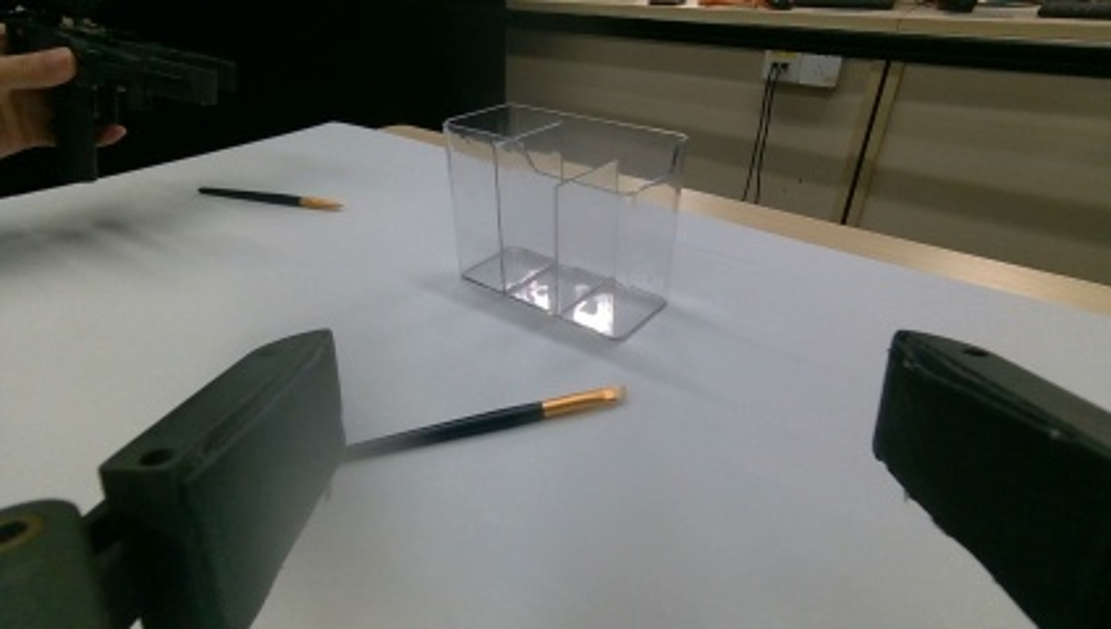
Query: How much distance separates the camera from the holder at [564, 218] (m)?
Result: approximately 0.293 m
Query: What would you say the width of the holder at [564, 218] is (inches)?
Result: approximately 5.2 in
